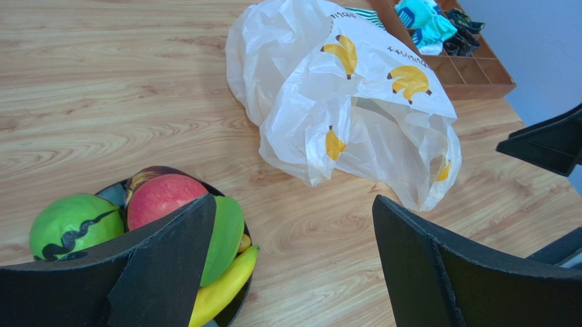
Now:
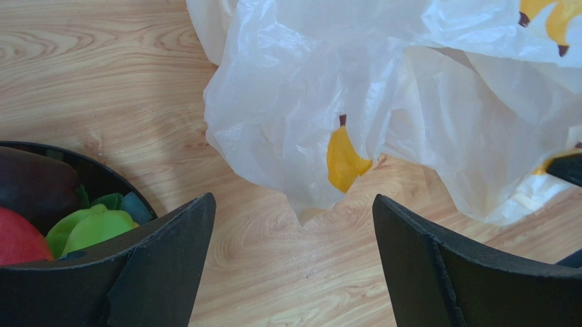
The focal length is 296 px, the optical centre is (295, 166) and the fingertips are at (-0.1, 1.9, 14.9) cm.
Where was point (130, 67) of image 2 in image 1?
[217, 138]
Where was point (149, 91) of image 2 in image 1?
[228, 150]
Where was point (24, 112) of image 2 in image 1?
[163, 163]
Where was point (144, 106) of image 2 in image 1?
[225, 158]
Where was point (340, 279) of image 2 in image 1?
[358, 265]
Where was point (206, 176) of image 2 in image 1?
[263, 197]
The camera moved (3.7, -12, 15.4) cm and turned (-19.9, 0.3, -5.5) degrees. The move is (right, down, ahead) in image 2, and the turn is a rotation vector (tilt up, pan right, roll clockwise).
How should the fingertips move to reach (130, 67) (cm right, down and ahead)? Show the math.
Same point in image 1: (217, 138)
Lens distortion: small
Without the rotation = (217, 138) rotated by (19.9, -0.3, 5.5) degrees = (216, 17)
Parallax in x = 216 - 130 = 86 px
Pixels from centre = 216 - 295 = -79 px
Depth = (focal length * move right - pixels from centre * move ahead) / parallax = (296 * 3.7 - (-79) * 15.4) / 86 = (1095.2 - (-1216.6)) / 86 = 2311.8 / 86 = 26.9 cm
Right of the camera: about -15.1 cm
Down from the camera: about -9.1 cm
From the fingertips = (right, down, depth) - fingertips = (-15.1, -9.1, 26.9) - (-0.1, 1.9, 14.9) = (-15.0, -11.0, 12.0) cm
Is that point where the fingertips would close? no
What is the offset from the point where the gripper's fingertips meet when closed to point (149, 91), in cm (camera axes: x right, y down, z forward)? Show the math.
Same point in image 1: (228, 150)
Lens distortion: small
Without the rotation = (228, 150) rotated by (19.9, -0.3, 5.5) degrees = (228, 33)
Parallax in x = 228 - 149 = 79 px
Pixels from centre = 228 - 295 = -67 px
Depth = (focal length * move right - pixels from centre * move ahead) / parallax = (296 * 3.7 - (-67) * 15.4) / 79 = (1095.2 - (-1031.8)) / 79 = 2127 / 79 = 26.9 cm
Right of the camera = (x - centre x) * depth / focal length = (149 - 295) * 26.9 / 296 = -13.3 cm
Down from the camera = (y - centre y) * depth / focal length = (91 - 166) * 26.9 / 296 = -6.8 cm
From the fingertips = (right, down, depth) - fingertips = (-13.3, -6.8, 26.9) - (-0.1, 1.9, 14.9) = (-13.2, -8.7, 12.0) cm
Is that point where the fingertips would close? no
